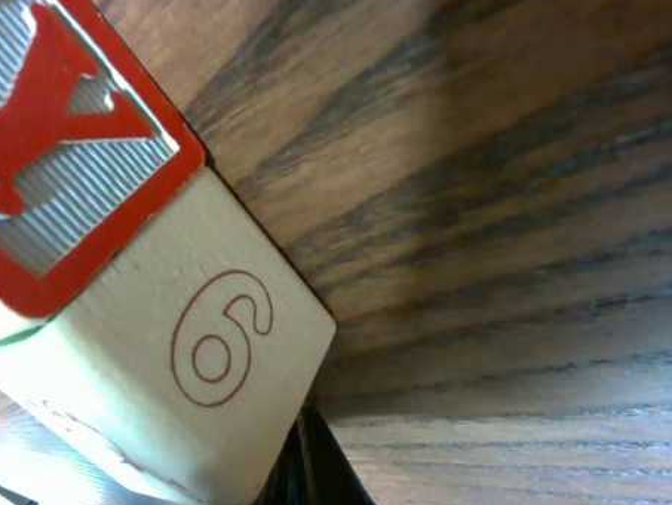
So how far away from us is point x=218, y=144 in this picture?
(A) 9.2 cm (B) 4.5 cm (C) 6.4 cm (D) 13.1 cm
(C)
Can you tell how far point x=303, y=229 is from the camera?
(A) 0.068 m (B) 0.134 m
(A)
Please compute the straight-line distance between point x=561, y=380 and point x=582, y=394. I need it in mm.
3 mm
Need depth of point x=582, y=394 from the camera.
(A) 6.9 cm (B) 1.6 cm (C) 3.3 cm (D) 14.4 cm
(A)
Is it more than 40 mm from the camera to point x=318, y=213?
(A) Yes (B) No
(A)
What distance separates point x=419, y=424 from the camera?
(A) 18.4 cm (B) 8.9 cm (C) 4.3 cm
(B)
